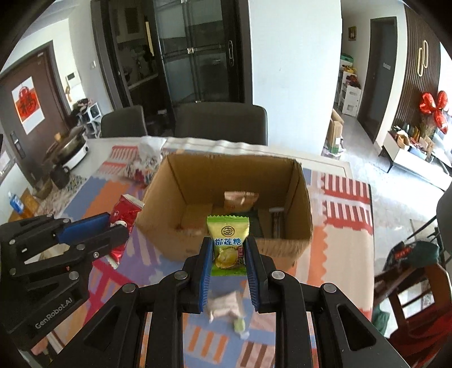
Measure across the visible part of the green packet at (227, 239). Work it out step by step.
True span ≈ 4.3 cm
Endpoints: (227, 215), (229, 275)
Span in the image = √((229 − 227)² + (275 − 215)²) = 60 px
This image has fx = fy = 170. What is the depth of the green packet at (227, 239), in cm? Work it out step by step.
Depth = focal length × true span / span in the image = 170 × 4.3 / 60 = 12.2 cm
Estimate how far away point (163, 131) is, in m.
2.261
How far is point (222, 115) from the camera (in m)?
0.594
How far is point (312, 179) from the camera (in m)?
0.436
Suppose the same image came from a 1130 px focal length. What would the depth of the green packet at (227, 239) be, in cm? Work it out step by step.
Depth = focal length × true span / span in the image = 1130 × 4.3 / 60 = 81.0 cm
